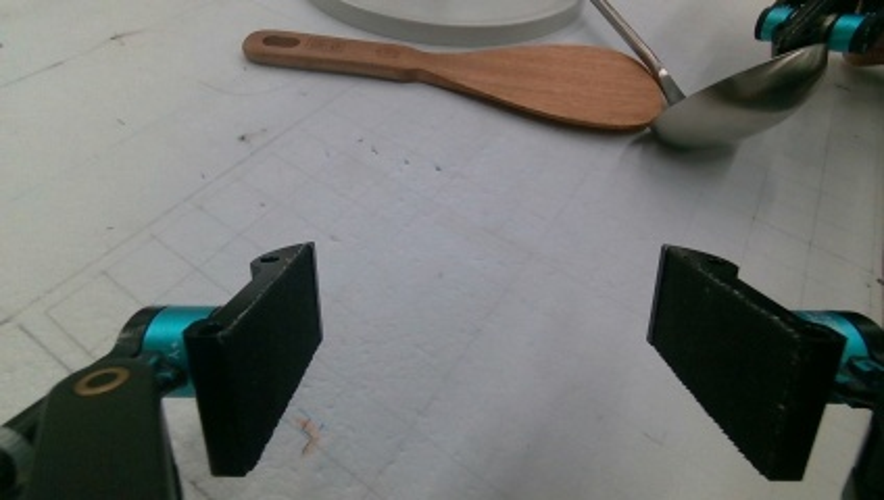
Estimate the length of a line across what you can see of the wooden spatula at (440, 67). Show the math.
Physical size ≈ 22.2 cm
Edges: (244, 43), (660, 95)
Size in pixels = sqrt((660 - 244)^2 + (95 - 43)^2) = 419 px
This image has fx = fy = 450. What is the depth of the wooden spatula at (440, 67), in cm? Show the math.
Distance = focal length * physical size / size in pixels = 450 * 22.2 / 419 = 23.8 cm
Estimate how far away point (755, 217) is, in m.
0.199
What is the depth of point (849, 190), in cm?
21.5
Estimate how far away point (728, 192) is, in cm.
20.8
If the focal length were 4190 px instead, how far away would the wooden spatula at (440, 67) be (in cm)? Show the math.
Distance = focal length * physical size / size in pixels = 4190 * 22.2 / 419 = 222.0 cm
